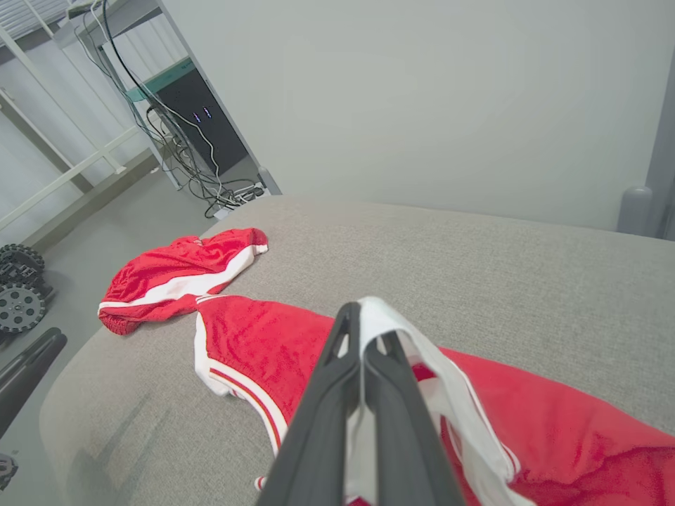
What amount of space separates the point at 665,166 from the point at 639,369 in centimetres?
37.1

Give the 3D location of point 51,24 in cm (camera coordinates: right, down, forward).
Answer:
(-143.8, -114.9, 175.5)

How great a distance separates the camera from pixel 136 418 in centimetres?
35.7

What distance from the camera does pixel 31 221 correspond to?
1.90 m

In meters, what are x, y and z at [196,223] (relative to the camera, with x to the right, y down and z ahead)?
(-0.573, -0.120, 1.458)

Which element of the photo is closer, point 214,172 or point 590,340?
point 590,340

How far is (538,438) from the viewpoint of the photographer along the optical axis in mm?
189

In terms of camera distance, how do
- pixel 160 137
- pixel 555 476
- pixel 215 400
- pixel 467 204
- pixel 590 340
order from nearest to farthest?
pixel 555 476 < pixel 590 340 < pixel 215 400 < pixel 467 204 < pixel 160 137

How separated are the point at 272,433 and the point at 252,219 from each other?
0.38 m

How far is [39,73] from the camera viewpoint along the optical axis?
177.5cm

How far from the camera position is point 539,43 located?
41.5cm

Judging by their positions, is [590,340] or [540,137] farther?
[540,137]

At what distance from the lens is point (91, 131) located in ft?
6.62

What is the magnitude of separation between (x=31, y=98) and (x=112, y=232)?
2.656 feet

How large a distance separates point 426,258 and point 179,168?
71.17 inches

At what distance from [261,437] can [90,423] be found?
0.763ft

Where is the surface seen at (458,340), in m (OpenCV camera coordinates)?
(0.097, 0.071, 0.276)

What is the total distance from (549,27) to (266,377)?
0.50 metres

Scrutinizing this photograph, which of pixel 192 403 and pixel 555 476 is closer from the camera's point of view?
pixel 555 476

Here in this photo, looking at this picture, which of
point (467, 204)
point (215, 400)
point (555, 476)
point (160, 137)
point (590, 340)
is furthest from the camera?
point (160, 137)

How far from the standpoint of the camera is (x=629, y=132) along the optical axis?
42.3 cm

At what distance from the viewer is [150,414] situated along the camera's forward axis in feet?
1.15

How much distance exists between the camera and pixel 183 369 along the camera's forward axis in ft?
1.23
